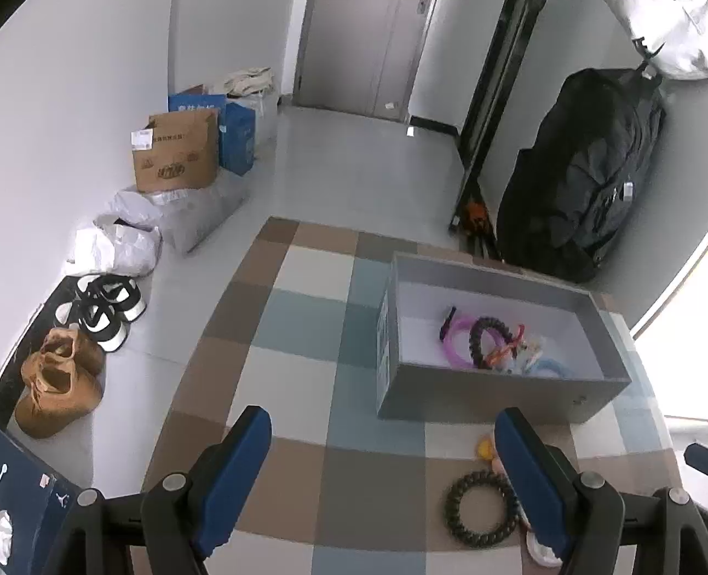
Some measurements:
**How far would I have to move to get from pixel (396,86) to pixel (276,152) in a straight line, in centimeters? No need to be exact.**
114 cm.

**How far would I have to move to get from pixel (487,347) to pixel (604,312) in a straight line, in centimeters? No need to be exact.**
21 cm.

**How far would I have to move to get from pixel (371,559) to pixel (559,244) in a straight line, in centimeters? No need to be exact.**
53 cm.

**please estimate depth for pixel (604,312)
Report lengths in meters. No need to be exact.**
0.33 m.

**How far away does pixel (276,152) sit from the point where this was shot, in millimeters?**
1527 mm.

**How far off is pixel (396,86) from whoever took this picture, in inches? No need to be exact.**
81 in.

